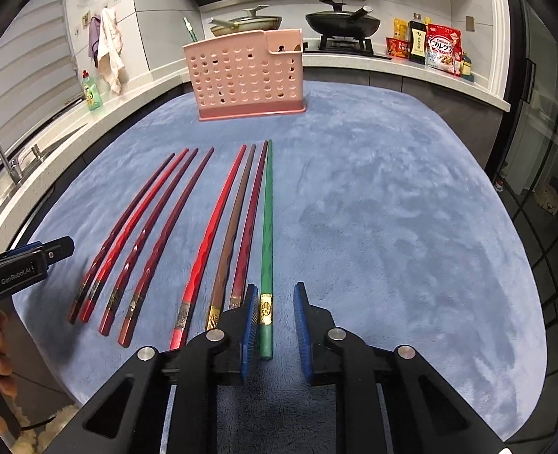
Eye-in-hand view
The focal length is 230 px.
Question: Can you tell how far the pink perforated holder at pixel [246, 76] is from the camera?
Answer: Its depth is about 11.5 in.

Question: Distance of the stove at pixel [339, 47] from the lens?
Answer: About 28.6 in.

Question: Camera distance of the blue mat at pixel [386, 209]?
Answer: Depth: 7.2 in.

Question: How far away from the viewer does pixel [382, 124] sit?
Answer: That's 11.8 in.

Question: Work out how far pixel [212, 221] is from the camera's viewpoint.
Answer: The camera is 7.2 in from pixel [212, 221].

